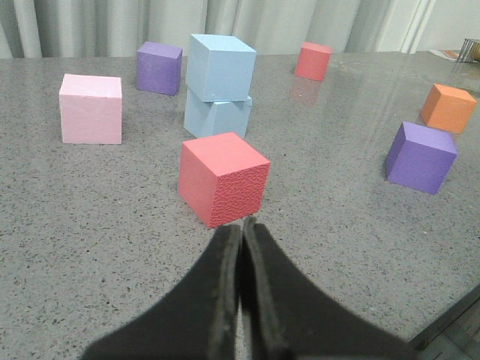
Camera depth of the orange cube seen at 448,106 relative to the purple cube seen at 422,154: farther.
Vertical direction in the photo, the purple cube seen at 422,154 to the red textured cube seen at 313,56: up.
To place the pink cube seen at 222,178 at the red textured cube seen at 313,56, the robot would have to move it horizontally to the right in the image.
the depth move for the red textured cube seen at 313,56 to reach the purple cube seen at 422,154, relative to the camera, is closer
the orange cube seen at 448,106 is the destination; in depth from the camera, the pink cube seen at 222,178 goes farther
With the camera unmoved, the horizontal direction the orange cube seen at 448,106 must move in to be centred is left.
